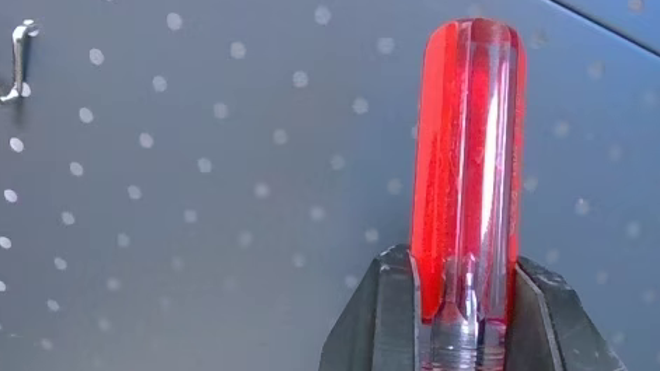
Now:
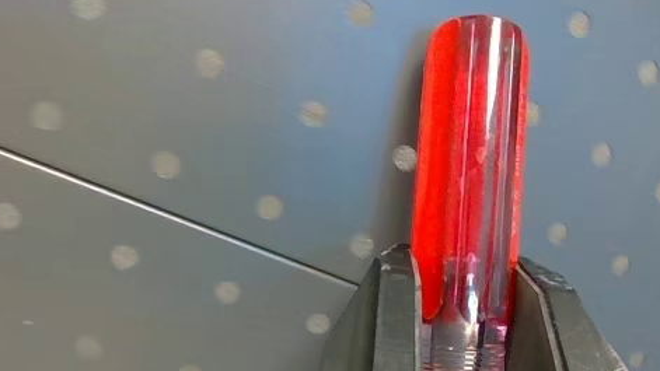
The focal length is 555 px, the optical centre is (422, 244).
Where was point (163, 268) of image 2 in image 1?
out of view
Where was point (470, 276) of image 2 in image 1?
moved
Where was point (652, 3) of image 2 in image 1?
out of view
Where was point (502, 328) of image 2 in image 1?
moved
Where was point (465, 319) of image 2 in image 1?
moved
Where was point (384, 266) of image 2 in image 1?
on the gripper
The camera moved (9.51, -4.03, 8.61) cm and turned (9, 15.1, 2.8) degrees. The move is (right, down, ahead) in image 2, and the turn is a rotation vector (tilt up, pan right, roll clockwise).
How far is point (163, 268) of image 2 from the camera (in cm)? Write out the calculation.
In image 1: out of view, so can't triangulate
Estimated depth ≈ 13.5 cm
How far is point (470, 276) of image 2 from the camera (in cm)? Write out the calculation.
In image 1: it moved, so can't triangulate
Estimated depth ≈ 11.6 cm
